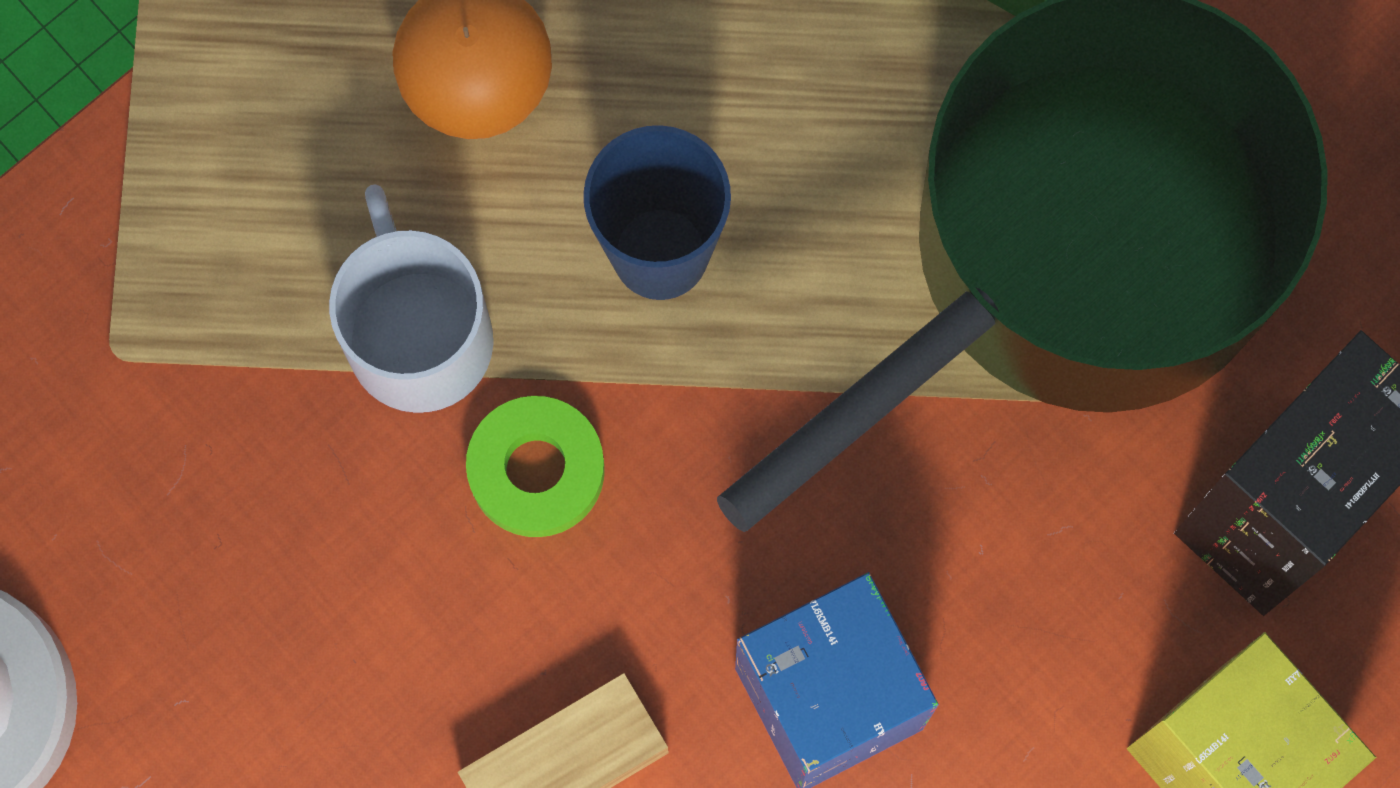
The straight-line distance between the box at pixel [834, 682] and the cup at pixel [657, 208] is thirty centimetres.
The depth of the surface at [665, 551] is one hundred sixty-three centimetres.
From the lens, the cup at pixel [657, 208] is about one hundred sixty-six centimetres away.
The camera is separated from the surface at [375, 340] by one hundred sixty-five centimetres.
The camera's distance to the box at pixel [834, 682] comes out to one hundred fifty centimetres.
In the real scene, the surface at [923, 209] and the surface at [1221, 98] are separated by eighteen centimetres, point to point.
